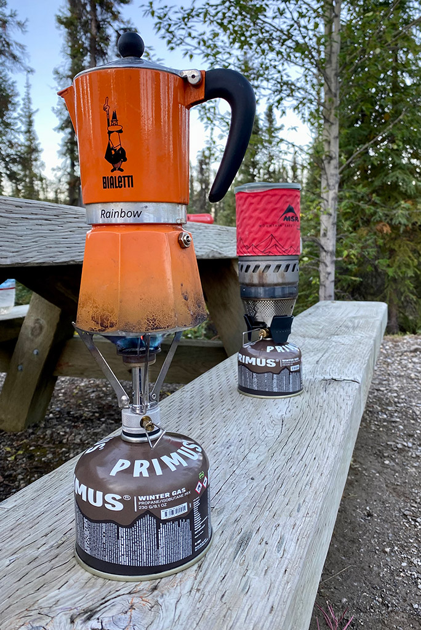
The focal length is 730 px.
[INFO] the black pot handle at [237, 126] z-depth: 23.0 inches
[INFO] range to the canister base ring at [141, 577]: 21.8 inches
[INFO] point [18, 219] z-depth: 34.1 inches
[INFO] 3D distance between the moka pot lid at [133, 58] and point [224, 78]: 2.9 inches
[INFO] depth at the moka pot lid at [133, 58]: 22.5 inches
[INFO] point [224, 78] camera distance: 22.8 inches
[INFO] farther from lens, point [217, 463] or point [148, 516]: Point [217, 463]
